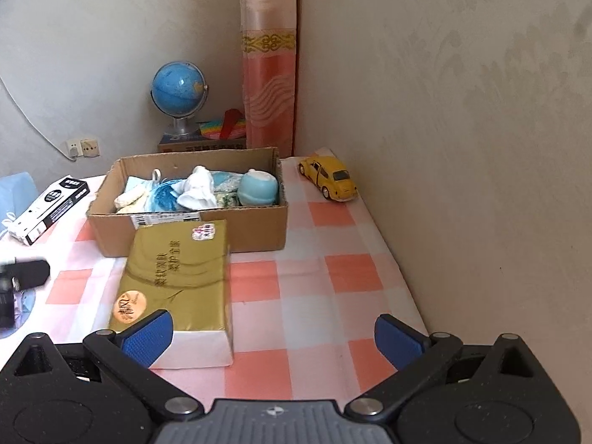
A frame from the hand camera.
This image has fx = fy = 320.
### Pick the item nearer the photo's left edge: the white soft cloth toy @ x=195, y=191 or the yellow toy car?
the white soft cloth toy

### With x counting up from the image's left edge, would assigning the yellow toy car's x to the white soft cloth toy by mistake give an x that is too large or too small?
too large

